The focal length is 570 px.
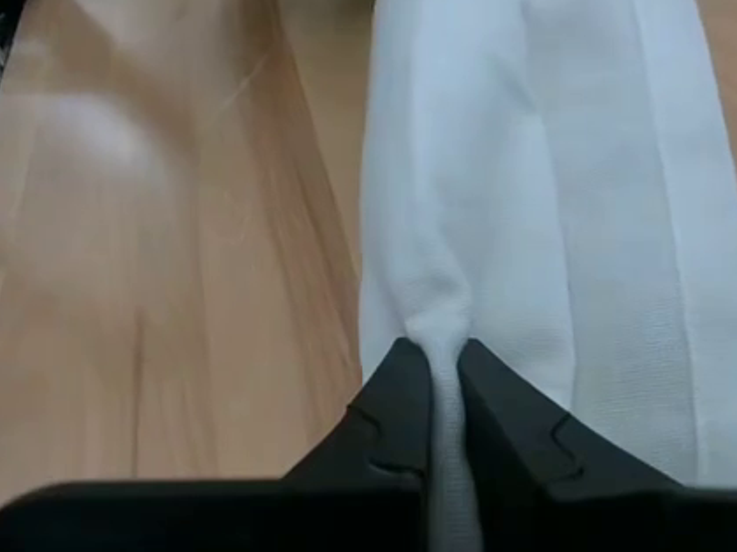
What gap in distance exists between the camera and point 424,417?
0.073 metres

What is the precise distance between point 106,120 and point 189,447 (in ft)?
0.454

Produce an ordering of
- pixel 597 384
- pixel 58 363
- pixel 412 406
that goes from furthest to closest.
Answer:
pixel 58 363 → pixel 597 384 → pixel 412 406

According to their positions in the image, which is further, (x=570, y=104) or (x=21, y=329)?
(x=21, y=329)

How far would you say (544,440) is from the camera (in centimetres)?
6.7

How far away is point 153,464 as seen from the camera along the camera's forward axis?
0.426 feet

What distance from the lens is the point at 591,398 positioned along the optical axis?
0.340ft

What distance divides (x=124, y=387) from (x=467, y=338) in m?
0.088

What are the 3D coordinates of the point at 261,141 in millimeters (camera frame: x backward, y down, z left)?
(-166, -39, 31)

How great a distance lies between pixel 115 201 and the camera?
18.4 cm

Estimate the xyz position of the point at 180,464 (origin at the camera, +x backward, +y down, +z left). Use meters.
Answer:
(-0.127, 0.041, 0.041)

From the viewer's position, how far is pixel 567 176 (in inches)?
5.15

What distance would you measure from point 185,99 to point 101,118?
1.66 inches

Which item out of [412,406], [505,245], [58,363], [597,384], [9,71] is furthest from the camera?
[9,71]

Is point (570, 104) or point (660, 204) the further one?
point (570, 104)

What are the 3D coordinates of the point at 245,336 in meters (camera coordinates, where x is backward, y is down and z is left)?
(-0.135, 0.014, 0.028)

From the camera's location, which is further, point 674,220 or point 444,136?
point 444,136

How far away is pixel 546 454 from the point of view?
64 mm

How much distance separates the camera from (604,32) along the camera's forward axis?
14.1 cm

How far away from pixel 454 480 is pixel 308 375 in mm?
42

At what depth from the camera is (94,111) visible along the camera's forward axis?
21.8cm

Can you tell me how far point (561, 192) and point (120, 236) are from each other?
0.419 ft

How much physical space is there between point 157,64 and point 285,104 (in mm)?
76
